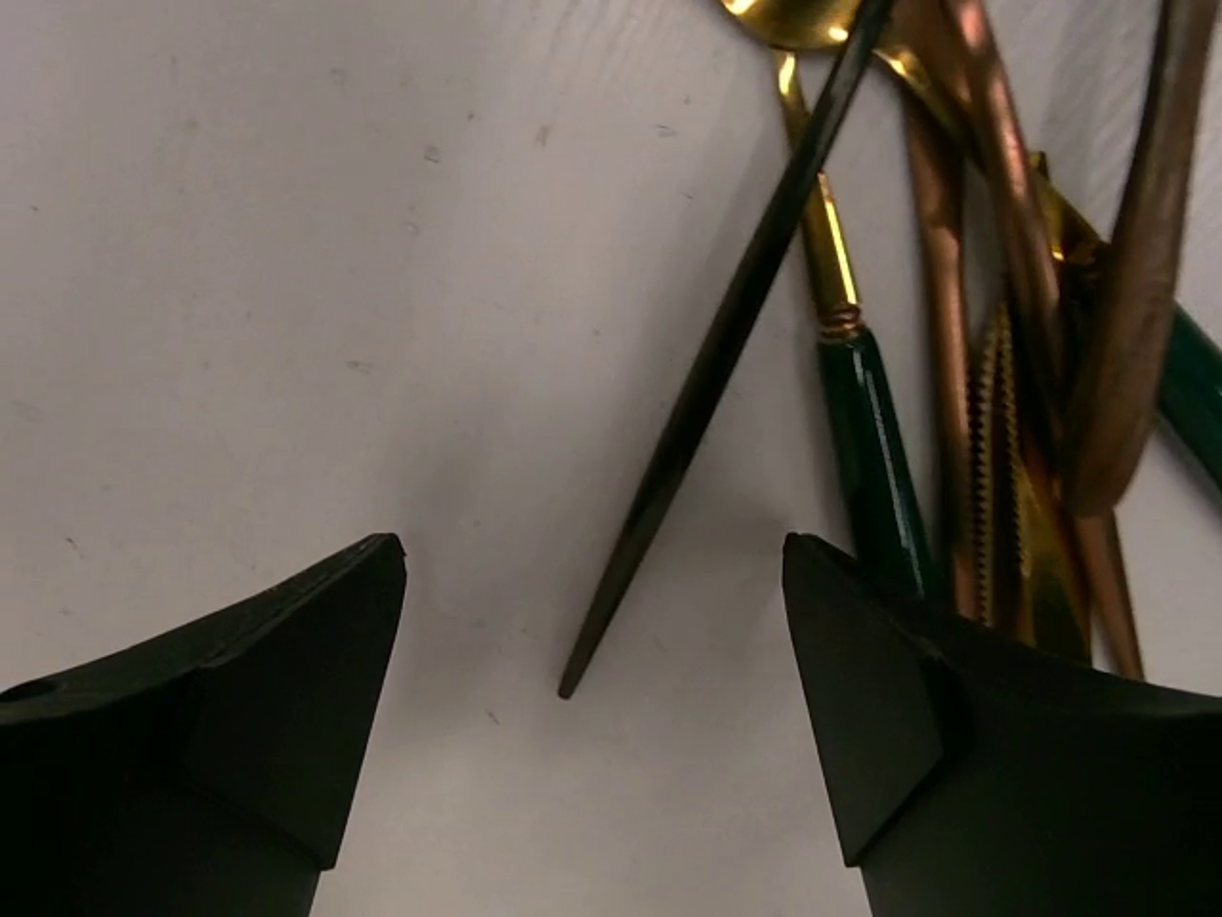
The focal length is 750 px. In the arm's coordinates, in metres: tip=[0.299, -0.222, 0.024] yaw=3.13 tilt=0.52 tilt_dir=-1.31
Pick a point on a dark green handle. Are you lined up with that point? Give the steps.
Dark green handle: pixel (871, 463)
Where the gripper would land: (593, 533)
Gap right in the image ≈ 0.053 m
Gap up in the image ≈ 0.021 m
Image right, in the arm's axes = (cos(yaw), sin(yaw)) = (cos(3.13), sin(3.13)) = (-1.000, 0.012)
Image up, in the arm's axes = (-sin(yaw), cos(yaw)) = (-0.012, -1.000)
Move = gap right × image right + gap up × image up = 0.053 × (-1.000, 0.012) + 0.021 × (-0.012, -1.000) = (-0.053, -0.020) m
Goal = tip + move = (0.299, -0.222) + (-0.053, -0.020) = (0.246, -0.242) m
Distance to move = √((-0.053)² + (-0.020)²) = 0.057 m
Lined up (within 0.02 m)? 0.057 ≥ 0.02, so no
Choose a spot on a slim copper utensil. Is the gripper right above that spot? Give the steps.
Slim copper utensil: pixel (1114, 396)
Where the gripper would land: (593, 533)
Gap right in the image ≈ 0.084 m
Gap up in the image ≈ 0.039 m
Image right, in the arm's axes = (cos(yaw), sin(yaw)) = (cos(3.13), sin(3.13)) = (-1.000, 0.012)
Image up, in the arm's axes = (-sin(yaw), cos(yaw)) = (-0.012, -1.000)
Move = gap right × image right + gap up × image up = 0.084 × (-1.000, 0.012) + 0.039 × (-0.012, -1.000) = (-0.084, -0.038) m
Goal = tip + move = (0.299, -0.222) + (-0.084, -0.038) = (0.215, -0.260) m
Distance to move = √((-0.084)² + (-0.038)²) = 0.092 m
Lined up (within 0.02 m)? 0.092 ≥ 0.02, so no
